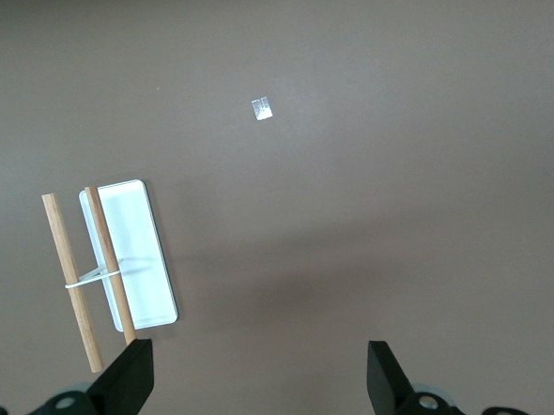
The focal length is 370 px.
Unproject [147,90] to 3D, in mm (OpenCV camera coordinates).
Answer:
(-197, -179, 560)

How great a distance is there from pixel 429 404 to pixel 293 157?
0.480 meters

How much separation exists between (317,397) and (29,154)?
61.7 centimetres

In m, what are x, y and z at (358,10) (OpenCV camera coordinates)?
(0.119, -0.288, 0.529)

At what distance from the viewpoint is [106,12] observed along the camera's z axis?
0.548 meters

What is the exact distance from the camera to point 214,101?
1.827 feet

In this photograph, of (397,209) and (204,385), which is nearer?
(397,209)

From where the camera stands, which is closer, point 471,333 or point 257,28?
point 257,28

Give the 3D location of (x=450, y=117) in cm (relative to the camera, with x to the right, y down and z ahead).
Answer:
(26.2, -13.6, 54.2)

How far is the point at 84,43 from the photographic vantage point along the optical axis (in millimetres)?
555

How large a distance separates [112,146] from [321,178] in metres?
0.332

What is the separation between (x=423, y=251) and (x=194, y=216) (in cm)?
36.8

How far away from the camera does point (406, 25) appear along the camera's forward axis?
0.528m

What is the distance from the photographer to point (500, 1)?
517mm

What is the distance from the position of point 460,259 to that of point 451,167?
0.147m

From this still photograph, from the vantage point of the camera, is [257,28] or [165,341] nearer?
[257,28]

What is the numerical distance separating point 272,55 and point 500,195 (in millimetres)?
409

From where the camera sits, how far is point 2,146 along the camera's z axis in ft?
1.911

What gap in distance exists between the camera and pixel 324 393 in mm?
611

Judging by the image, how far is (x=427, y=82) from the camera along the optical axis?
0.537 meters

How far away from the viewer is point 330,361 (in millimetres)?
603
